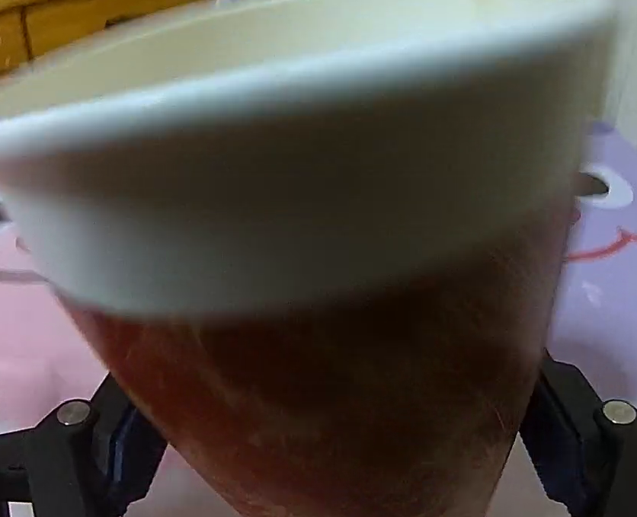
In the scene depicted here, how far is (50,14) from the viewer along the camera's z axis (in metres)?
1.105

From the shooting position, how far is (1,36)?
1119 millimetres

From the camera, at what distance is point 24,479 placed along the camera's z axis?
6.9 centimetres

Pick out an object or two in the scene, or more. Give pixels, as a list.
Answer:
- tilted red cup (325, 363)

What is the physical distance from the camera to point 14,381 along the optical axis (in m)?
0.245

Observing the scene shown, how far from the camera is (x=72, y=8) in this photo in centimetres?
110.4

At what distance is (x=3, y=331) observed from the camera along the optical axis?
0.272 metres

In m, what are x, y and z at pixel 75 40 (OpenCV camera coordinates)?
(-0.748, -0.631, 1.169)

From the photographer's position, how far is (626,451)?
0.215 ft

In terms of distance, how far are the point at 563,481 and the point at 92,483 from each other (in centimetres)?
9.0

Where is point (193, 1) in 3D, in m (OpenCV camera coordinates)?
(-0.359, -0.702, 1.133)

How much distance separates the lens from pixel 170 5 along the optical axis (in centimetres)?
113.4
